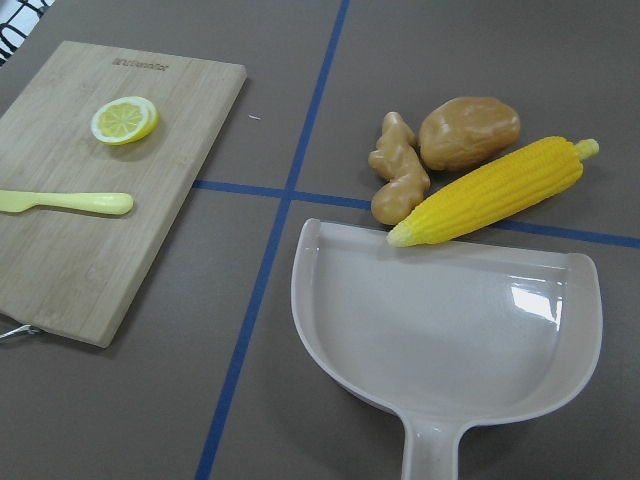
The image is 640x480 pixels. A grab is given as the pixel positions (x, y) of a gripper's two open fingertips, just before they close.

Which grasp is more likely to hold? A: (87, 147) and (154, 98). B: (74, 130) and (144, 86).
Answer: A

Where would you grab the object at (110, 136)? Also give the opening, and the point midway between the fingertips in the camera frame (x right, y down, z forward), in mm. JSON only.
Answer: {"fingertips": [[89, 147], [168, 109]], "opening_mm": 87, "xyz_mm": [-195, -117, 475]}

